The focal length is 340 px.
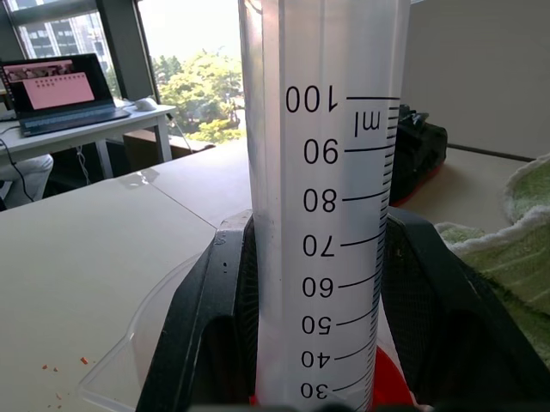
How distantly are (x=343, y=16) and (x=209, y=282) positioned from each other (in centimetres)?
5.5

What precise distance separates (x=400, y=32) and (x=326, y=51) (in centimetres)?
1.8

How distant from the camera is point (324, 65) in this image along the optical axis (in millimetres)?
62

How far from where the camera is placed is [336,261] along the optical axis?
72 mm

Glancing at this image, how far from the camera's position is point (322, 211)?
68 millimetres

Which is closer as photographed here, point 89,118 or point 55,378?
point 55,378

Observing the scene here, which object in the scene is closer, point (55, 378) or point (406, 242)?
point (406, 242)

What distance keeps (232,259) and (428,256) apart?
4.0 centimetres

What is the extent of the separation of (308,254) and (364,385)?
46mm

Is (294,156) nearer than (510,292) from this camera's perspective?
Yes

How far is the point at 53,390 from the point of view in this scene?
21.6 centimetres

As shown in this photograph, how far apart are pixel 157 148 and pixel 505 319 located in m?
1.056

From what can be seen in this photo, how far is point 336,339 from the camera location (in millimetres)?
79

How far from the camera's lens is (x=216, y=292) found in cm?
6.4

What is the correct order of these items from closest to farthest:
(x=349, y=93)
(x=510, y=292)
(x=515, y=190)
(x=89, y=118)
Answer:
1. (x=349, y=93)
2. (x=510, y=292)
3. (x=515, y=190)
4. (x=89, y=118)

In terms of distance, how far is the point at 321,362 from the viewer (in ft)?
0.267

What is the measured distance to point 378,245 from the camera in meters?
0.077

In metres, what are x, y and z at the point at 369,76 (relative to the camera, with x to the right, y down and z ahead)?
(0.019, -0.024, 0.064)

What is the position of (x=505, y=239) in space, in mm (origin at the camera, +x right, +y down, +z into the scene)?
(147, 21, 213)

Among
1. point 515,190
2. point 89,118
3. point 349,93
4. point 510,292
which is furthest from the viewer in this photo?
point 89,118

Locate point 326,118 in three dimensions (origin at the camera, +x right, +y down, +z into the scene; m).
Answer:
(0.010, -0.016, 0.064)

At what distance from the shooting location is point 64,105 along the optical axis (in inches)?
37.50
